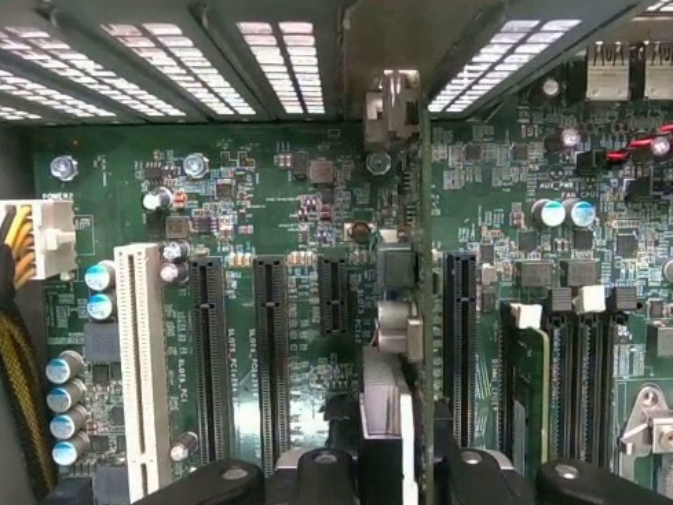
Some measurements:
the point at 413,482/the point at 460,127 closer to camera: The point at 413,482
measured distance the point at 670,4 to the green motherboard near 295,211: 4.6 inches
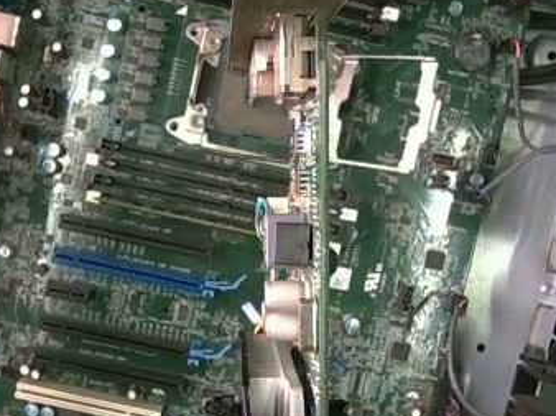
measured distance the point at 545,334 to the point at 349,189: 6.2 inches
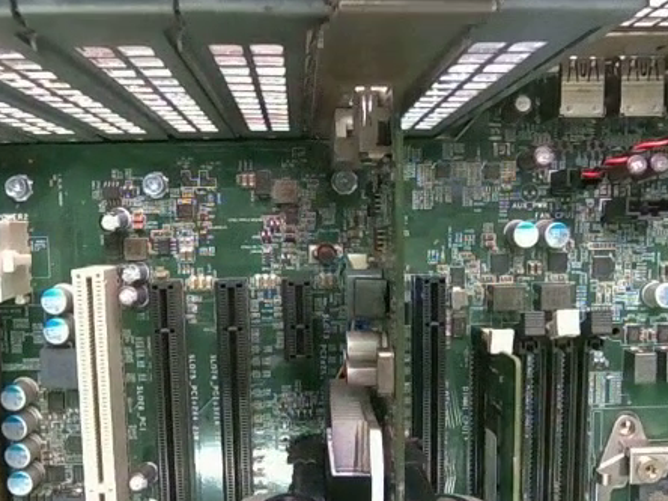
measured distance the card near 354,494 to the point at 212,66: 3.3 inches
